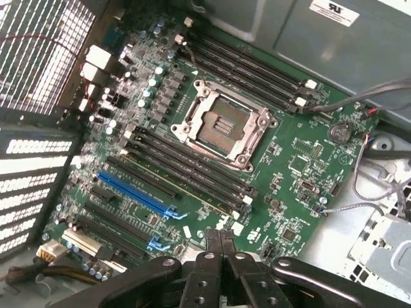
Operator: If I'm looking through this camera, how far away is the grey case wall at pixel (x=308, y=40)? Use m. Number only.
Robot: 0.214
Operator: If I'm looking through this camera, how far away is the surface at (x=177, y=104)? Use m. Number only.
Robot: 0.286
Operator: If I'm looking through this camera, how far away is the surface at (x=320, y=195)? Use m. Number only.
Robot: 0.276
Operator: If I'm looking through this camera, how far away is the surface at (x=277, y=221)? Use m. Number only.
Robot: 0.282
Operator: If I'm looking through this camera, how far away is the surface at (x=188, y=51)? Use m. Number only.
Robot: 0.279
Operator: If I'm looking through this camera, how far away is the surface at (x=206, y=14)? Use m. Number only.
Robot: 0.270
